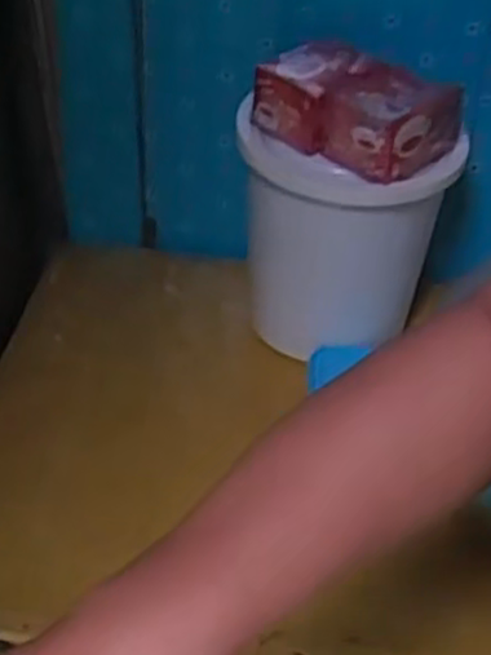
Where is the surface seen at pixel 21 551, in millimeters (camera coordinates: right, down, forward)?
(-211, 211, 860)

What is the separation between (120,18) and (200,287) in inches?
13.50

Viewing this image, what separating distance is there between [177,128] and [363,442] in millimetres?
853

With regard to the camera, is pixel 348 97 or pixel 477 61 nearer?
pixel 348 97

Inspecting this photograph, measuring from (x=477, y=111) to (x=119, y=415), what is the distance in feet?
1.80

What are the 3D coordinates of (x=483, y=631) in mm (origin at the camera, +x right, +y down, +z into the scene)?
(202, 257, 764)

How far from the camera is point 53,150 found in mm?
1220

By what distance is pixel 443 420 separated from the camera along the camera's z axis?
36.8cm

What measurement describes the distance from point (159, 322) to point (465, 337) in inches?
29.44

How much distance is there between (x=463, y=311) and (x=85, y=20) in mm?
886

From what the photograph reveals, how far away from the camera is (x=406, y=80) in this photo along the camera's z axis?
93.0cm

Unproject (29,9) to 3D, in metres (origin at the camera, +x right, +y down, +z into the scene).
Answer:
(-0.262, -0.385, 1.129)

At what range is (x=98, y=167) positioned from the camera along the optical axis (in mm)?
1233

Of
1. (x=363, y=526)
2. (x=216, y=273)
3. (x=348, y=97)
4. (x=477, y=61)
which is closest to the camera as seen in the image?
(x=363, y=526)

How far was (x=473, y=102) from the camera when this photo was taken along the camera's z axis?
107.3 centimetres

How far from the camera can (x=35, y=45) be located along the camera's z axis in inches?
45.67

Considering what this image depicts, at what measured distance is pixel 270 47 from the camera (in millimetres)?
1064

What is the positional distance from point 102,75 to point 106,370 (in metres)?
0.40

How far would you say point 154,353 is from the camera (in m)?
1.09

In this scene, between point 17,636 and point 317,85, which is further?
point 317,85

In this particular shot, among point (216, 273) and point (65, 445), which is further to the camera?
point (216, 273)

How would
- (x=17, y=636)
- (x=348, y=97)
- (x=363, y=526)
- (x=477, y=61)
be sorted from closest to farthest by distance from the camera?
1. (x=363, y=526)
2. (x=17, y=636)
3. (x=348, y=97)
4. (x=477, y=61)

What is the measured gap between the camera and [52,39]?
116.6 centimetres
